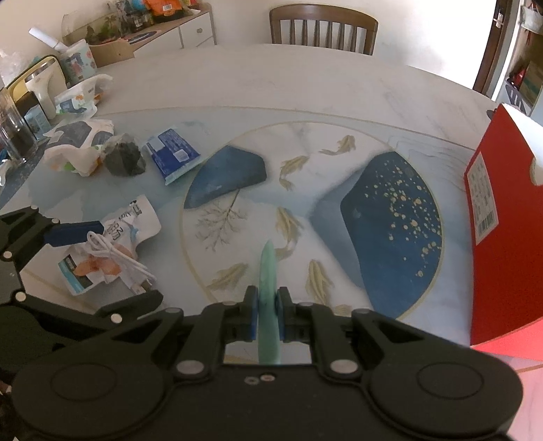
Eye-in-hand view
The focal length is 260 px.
(1) Give me the depth of the surface at (221, 51). In centimeters, please. Use a full sentence.
Solution: The distance between the camera and the surface at (221, 51) comes out to 48.6 centimetres.
(2) please estimate depth for the surface at (414, 200)
In centimeters, please. Use a full sentence.
Solution: The surface at (414, 200) lies at roughly 22.8 centimetres from the camera.
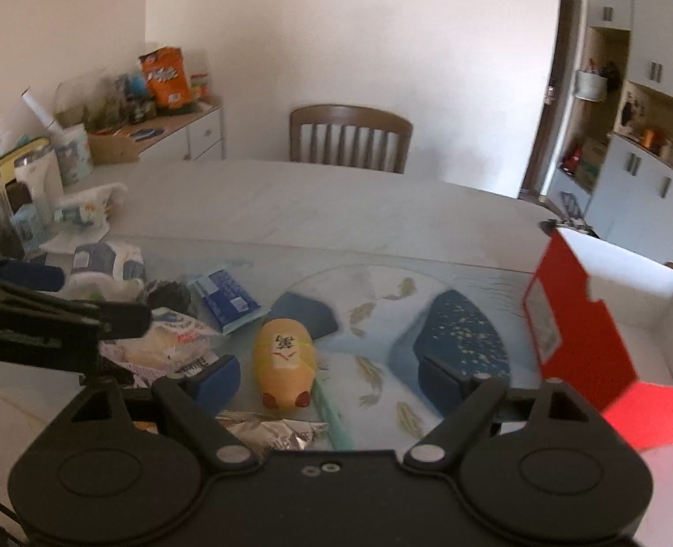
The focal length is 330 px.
(3) Give me the depth of the surface at (303, 20). In centimeters, please. Use a full sentence.
Solution: The distance between the camera and the surface at (303, 20) comes out to 92.0 centimetres.
(4) please estimate depth for the surface at (195, 368)
In centimeters, please. Use a full sentence.
Solution: The surface at (195, 368) lies at roughly 24.0 centimetres from the camera.
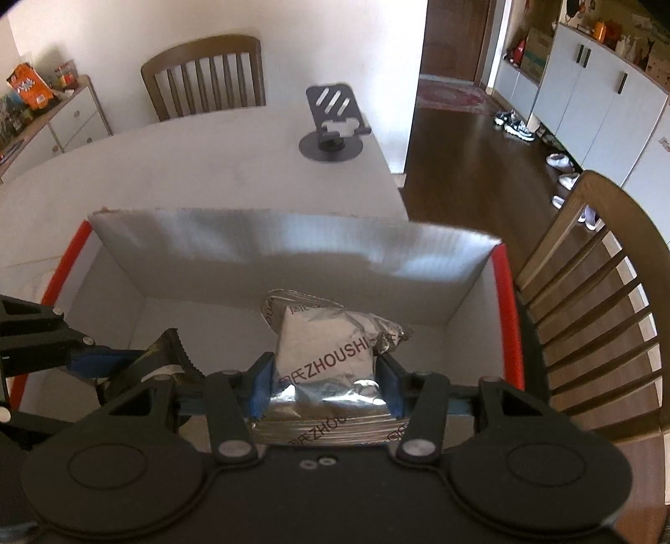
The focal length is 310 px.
(5) Give me the depth of the surface at (498, 408). In centimeters, please. Use a full sentence.
Solution: The distance between the camera and the surface at (498, 408) comes out to 6.8 centimetres.
(6) please estimate depth for the surface at (125, 84)
In centimeters, please. Use a full sentence.
Solution: The surface at (125, 84) lies at roughly 83.6 centimetres from the camera.
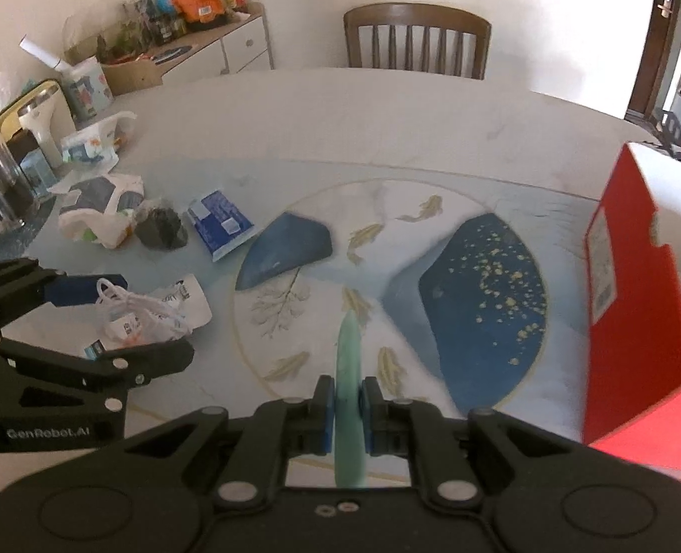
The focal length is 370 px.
(7) Give me the depth of the surface at (112, 29). In centimeters, please. Use a full sentence.
Solution: The distance between the camera and the surface at (112, 29) comes out to 70.0 centimetres.
(8) please estimate depth for the surface at (411, 207)
In centimeters, please. Use a full sentence.
Solution: The surface at (411, 207) lies at roughly 33.3 centimetres from the camera.
